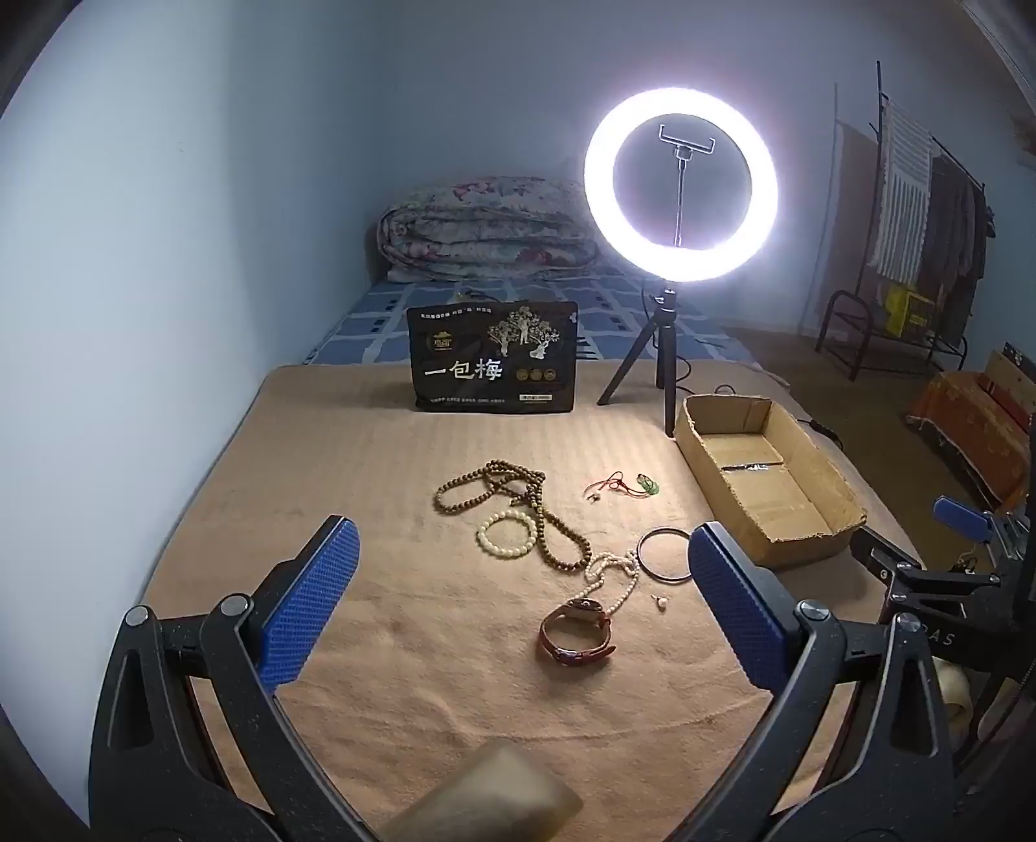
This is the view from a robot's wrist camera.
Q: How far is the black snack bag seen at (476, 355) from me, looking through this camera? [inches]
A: Around 22.1 in.
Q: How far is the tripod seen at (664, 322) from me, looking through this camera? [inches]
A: Around 20.7 in.
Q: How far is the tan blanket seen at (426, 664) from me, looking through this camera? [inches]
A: Around 10.7 in.
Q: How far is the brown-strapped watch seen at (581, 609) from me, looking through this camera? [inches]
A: Around 11.9 in.
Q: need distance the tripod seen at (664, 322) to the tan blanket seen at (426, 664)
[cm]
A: Around 50.1 cm.
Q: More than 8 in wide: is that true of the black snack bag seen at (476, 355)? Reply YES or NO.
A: NO.
